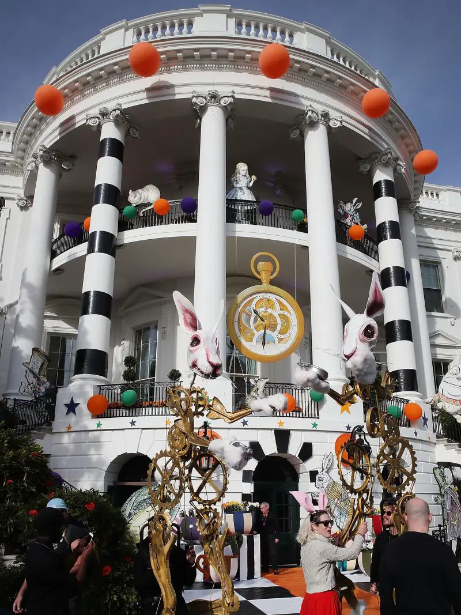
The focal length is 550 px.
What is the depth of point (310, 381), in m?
5.477
